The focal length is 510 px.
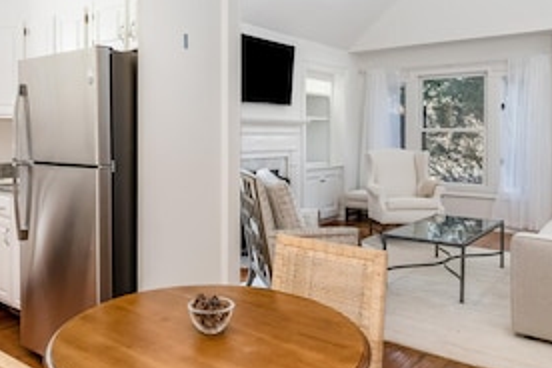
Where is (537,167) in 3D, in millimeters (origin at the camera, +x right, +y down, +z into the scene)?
(3014, -246, 6388)

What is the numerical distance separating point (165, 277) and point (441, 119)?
530 cm

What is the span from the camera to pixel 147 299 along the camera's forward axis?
1.76 m

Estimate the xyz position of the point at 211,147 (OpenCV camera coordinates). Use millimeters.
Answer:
(-419, -239, 3087)

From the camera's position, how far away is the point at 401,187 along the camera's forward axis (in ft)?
20.1

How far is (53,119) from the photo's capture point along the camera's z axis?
265 cm

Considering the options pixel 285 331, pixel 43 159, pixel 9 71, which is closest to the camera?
pixel 285 331

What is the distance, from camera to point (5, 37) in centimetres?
353

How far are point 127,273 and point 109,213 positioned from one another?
1.17 ft

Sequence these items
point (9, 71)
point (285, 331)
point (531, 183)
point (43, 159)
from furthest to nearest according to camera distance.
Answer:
point (531, 183) > point (9, 71) > point (43, 159) > point (285, 331)

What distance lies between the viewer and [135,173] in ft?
8.76

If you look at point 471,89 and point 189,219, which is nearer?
point 189,219

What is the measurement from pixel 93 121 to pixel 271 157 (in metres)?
3.51

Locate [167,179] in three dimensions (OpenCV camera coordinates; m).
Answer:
(-0.63, -0.04, 2.81)

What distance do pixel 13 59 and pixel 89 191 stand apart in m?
1.75

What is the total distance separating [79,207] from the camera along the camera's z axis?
8.48 feet

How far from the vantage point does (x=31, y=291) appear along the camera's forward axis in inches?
112

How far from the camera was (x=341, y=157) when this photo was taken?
24.2 ft

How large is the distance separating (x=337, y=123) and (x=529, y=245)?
13.9 feet

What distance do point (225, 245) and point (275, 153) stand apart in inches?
112

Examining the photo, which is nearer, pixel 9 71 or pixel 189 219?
pixel 189 219

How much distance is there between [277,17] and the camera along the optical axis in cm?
557

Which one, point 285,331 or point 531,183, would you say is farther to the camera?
point 531,183
